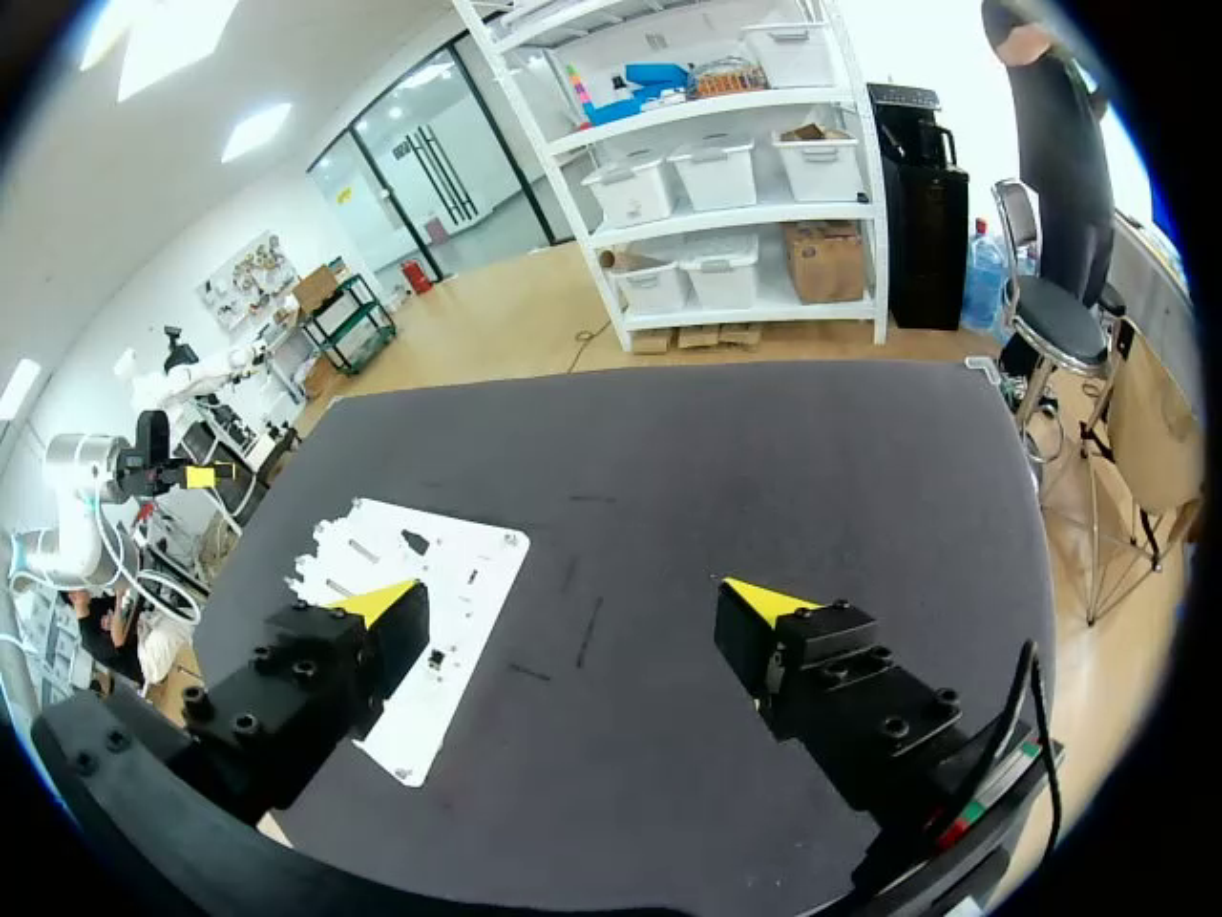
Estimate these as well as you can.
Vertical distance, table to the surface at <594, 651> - 0 millimeters.
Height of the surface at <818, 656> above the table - 193 millimeters.
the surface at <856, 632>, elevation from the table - 191 millimeters.
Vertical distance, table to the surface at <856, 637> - 190 millimeters.
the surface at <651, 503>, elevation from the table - 0 millimeters.
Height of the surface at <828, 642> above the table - 195 millimeters.
